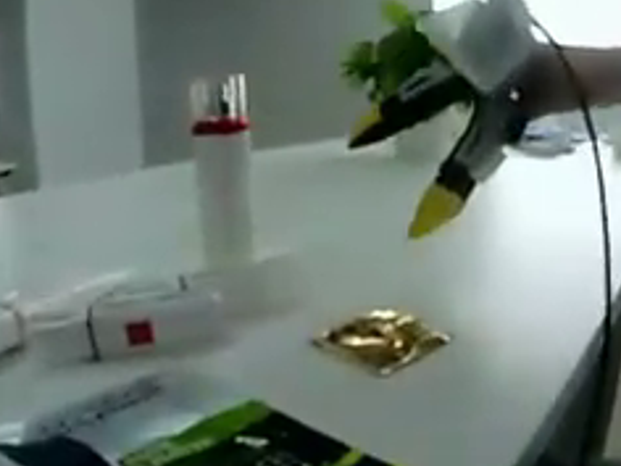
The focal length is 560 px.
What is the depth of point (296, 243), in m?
0.556
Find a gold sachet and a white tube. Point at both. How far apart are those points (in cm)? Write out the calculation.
Gold sachet: at (380, 338), depth ≈ 32.4 cm
White tube: at (111, 325), depth ≈ 31.9 cm
Offset in the image plane ≈ 15.9 cm
Depth offset = 32.4 − 31.9 = 0.5 cm
Total distance = √(offset in the image plane² + depth offset²) = √(15.9² + 0.5²) = 15.9 cm
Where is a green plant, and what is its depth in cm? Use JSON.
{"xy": [385, 59], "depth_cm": 114.9}
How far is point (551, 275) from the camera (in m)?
0.412
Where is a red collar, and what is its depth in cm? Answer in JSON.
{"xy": [219, 127], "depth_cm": 43.4}
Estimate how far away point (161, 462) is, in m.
0.213
